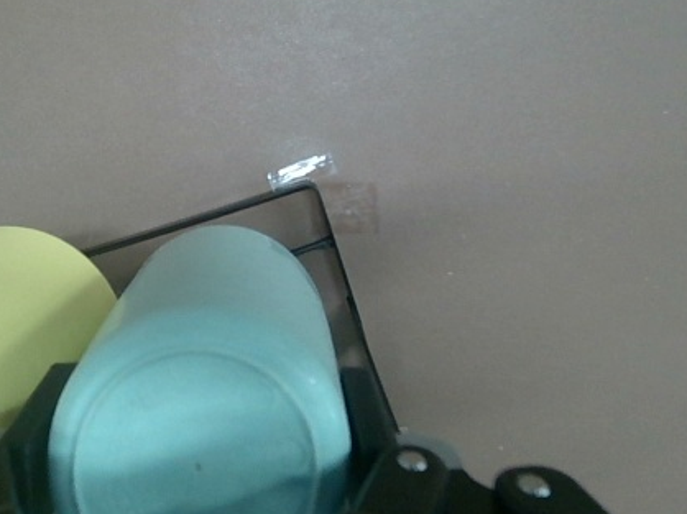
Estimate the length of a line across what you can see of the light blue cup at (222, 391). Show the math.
Physical size ~ 5.5 cm
Edges: (64, 391), (341, 391)
Size in pixels = 341 - 64 = 277 px
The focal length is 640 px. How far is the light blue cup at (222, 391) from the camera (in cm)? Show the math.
Depth = focal length * physical size / size in pixels = 640 * 5.5 / 277 = 12.7 cm
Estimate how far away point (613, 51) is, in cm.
28.3
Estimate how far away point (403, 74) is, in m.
0.286
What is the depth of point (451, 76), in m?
0.285
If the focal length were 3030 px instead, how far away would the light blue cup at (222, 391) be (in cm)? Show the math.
Depth = focal length * physical size / size in pixels = 3030 * 5.5 / 277 = 60.2 cm
